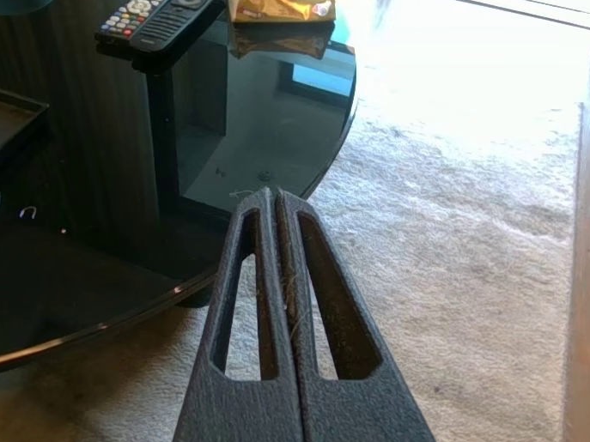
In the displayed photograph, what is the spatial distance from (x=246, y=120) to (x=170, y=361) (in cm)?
45.3

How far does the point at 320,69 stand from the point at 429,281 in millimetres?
523

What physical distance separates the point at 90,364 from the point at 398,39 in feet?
4.001

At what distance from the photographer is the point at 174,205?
1.571ft

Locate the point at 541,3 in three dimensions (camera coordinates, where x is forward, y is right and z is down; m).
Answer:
(1.824, 0.766, -0.685)

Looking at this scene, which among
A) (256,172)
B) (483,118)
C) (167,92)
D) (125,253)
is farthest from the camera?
(483,118)

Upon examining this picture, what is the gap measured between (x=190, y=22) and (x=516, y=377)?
73.8 cm

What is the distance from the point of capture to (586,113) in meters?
1.452

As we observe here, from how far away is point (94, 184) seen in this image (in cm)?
48.9

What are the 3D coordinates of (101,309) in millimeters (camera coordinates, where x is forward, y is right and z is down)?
(399, -145, 66)

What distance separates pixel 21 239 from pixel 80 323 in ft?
0.343

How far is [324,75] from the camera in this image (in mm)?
644

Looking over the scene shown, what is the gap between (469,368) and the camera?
3.029 ft

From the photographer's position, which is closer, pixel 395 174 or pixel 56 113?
pixel 56 113

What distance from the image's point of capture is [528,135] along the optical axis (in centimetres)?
136.9

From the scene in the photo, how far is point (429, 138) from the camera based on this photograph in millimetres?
1318

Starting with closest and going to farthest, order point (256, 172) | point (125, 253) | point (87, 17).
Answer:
point (125, 253), point (256, 172), point (87, 17)

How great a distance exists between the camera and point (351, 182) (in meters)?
1.191

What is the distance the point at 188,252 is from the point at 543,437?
686 millimetres

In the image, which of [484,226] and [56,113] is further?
[484,226]

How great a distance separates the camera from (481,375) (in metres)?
0.917

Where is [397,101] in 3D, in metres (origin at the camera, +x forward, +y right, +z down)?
(1.403, 0.248, -0.295)

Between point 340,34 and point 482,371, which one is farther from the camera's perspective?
point 482,371
